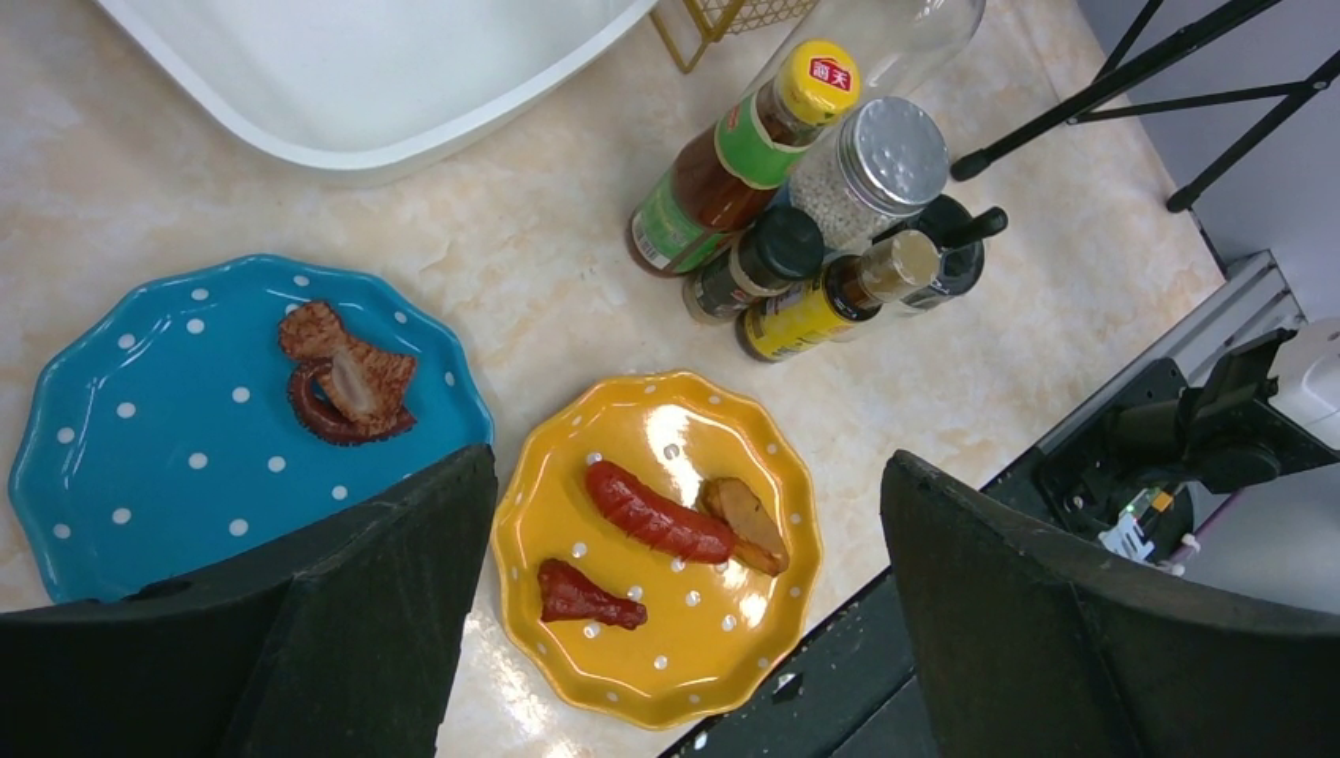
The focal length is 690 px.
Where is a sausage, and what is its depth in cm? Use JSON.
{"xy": [681, 532], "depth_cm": 37.3}
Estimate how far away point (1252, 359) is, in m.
0.438
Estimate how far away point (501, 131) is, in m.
0.415
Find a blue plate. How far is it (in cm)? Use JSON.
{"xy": [169, 472], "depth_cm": 31.7}
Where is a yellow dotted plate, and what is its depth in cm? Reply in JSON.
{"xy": [672, 671], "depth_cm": 38.7}
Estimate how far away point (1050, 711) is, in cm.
8.0
